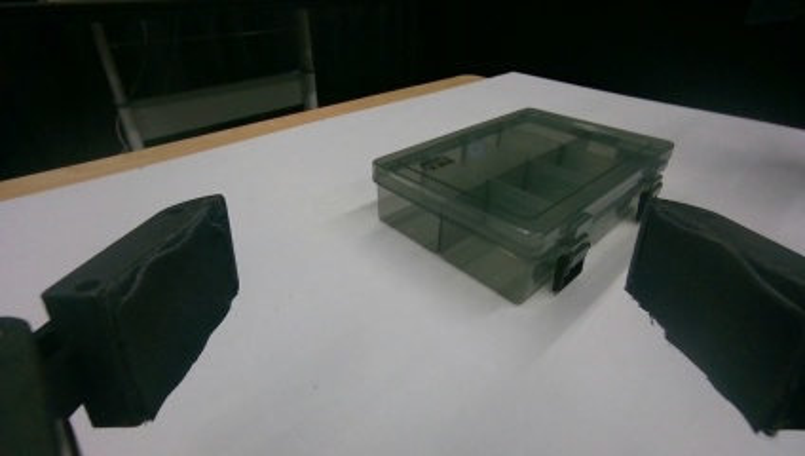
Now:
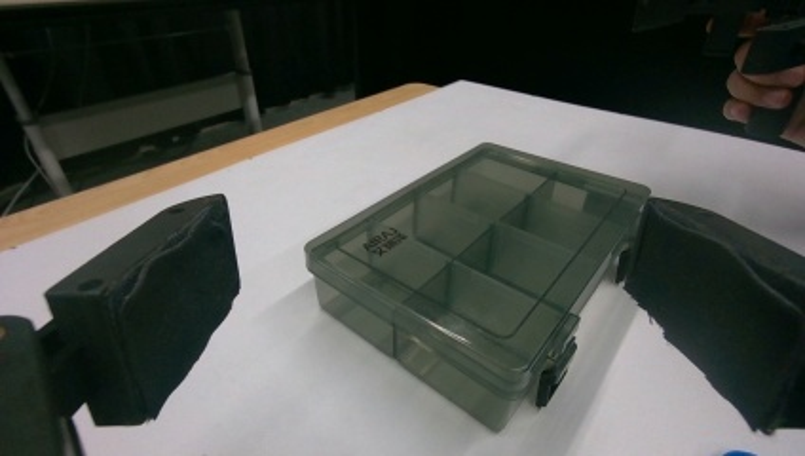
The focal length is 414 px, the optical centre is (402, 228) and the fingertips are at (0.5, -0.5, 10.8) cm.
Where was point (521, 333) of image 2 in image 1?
[541, 218]
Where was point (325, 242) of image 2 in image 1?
[389, 161]
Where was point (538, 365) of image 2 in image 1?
[555, 249]
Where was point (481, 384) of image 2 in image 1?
[506, 250]
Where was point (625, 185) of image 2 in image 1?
[651, 140]
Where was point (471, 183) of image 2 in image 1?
[514, 135]
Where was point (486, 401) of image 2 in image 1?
[514, 282]
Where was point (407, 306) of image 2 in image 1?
[454, 199]
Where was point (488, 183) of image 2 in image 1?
[529, 135]
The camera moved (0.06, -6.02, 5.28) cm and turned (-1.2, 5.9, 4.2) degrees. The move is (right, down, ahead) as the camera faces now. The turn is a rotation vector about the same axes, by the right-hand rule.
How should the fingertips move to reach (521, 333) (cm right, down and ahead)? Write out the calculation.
In image 1: (541, 218)
Lens distortion: small
Without the rotation = (541, 218) rotated by (1.2, -5.9, -4.2) degrees = (494, 201)
Disparity in y = 201 − 333 = -132 px
Pixels from centre = 201 − 228 = -27 px
Depth = (focal length × move down − pixels from centre × move ahead) ÷ disparity = (414 × (-6.02) − (-27) × 5.28) ÷ (-132) = (-2492.28 − (-142.56)) ÷ (-132) = -2349.72 ÷ (-132) = 17.8 cm
Right of the camera = (x − centre x) × depth ÷ focal length = (521 − 402) × 17.8 ÷ 414 = 5.1 cm
Down from the camera = (y − centre y) × depth ÷ focal length = (333 − 228) × 17.8 ÷ 414 = 4.5 cm
From the fingertips = (right, down, depth) − fingertips = (5.1, 4.5, 17.8) − (0.5, -0.5, 10.8) = (4.6, 5.0, 7.0) cm
Between the fingers? no
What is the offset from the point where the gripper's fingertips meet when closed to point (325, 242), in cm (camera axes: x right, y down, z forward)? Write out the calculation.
In image 1: (389, 161)
Lens distortion: small
Without the rotation = (389, 161) rotated by (1.2, -5.9, -4.2) degrees = (341, 154)
Disparity in y = 154 − 242 = -88 px
Pixels from centre = 154 − 228 = -74 px
Depth = (focal length × move down − pixels from centre × move ahead) ÷ disparity = (414 × (-6.02) − (-74) × 5.28) ÷ (-88) = (-2492.28 − (-390.72)) ÷ (-88) = -2101.56 ÷ (-88) = 23.9 cm
Right of the camera = (x − centre x) × depth ÷ focal length = (325 − 402) × 23.9 ÷ 414 = -4.4 cm
Down from the camera = (y − centre y) × depth ÷ focal length = (242 − 228) × 23.9 ÷ 414 = 0.8 cm
From the fingertips = (right, down, depth) − fingertips = (-4.4, 0.8, 23.9) − (0.5, -0.5, 10.8) = (-4.9, 1.3, 13.1) cm
Between the fingers? no
